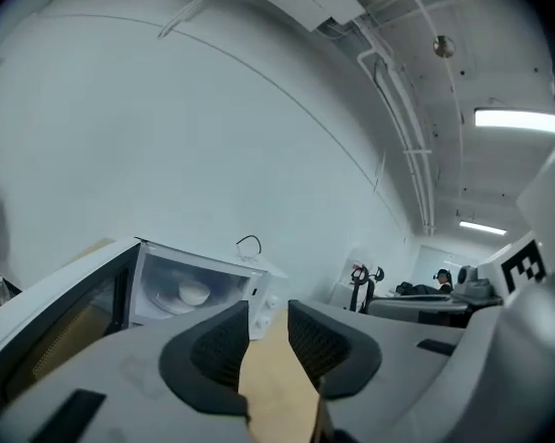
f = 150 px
**Pixel column 324, row 197 or pixel column 234, row 87: which one is farther away from the camera?**
pixel column 324, row 197

**how much behind pixel column 273, row 211 is pixel column 378, row 165**
~753 mm

**Say how far pixel column 284, row 253 is from pixel column 378, row 165.**
~1762 mm

**the depth at pixel column 284, row 253?**
~1136 mm

**What is the distance between the camera and pixel column 308, row 292?**
~1353 mm

**Can you tell how far pixel column 170, row 198 is from the camera?**
~670 mm

**Please estimate how far pixel column 308, row 292 lies from pixel column 234, row 87.**
~1722 mm

